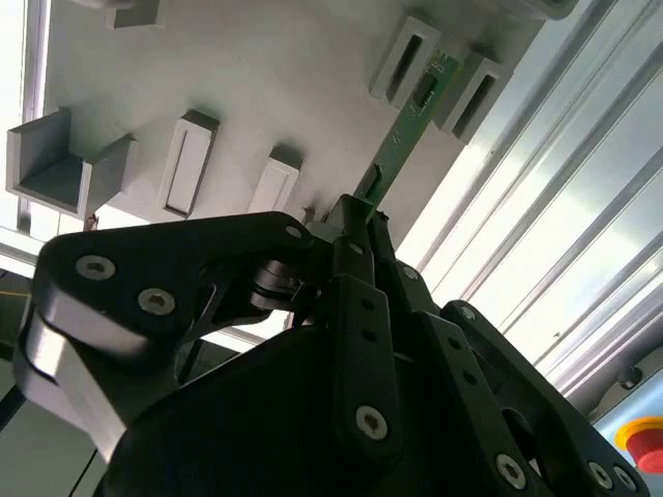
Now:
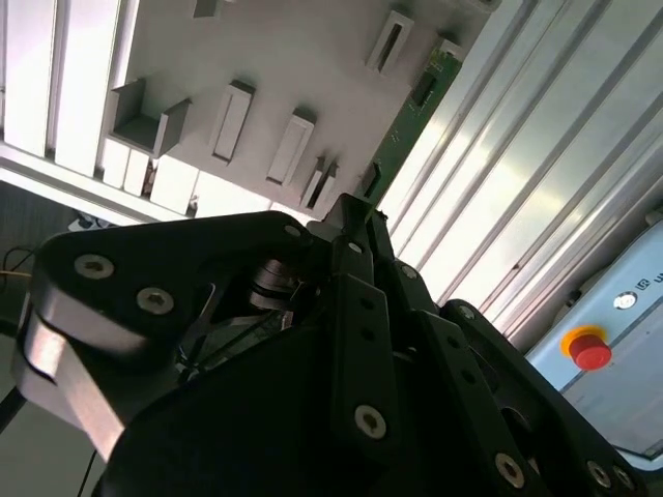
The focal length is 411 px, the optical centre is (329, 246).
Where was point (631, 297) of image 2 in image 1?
out of view
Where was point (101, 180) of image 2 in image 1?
[27, 234]
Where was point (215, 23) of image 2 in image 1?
[159, 31]
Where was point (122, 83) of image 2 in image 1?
[40, 115]
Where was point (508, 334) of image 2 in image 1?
hidden
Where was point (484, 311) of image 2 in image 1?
hidden
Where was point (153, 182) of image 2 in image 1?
hidden
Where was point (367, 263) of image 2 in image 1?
on the gripper
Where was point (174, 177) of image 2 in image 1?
hidden
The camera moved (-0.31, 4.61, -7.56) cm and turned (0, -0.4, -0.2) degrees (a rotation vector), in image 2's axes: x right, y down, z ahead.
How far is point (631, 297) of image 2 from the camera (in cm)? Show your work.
In image 1: out of view, so can't triangulate
Depth by eye ~ 32.5 cm
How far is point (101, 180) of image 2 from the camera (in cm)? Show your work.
In image 1: (27, 234)
Lens distortion: small
With the camera's turn undone = (27, 234) rotated by (0, 0.4, 0.2) degrees = (31, 233)
Disparity in x = 31 - 101 = -70 px
Pixels from centre = 31 - 329 = -298 px
Depth = (focal length * move right - pixels from centre * move ahead) / disparity = (411 * (-0.31) - (-298) * (-7.56)) / (-70) = (-127.41 - 2252.88) / (-70) = -2380.29 / (-70) = 34.0 cm
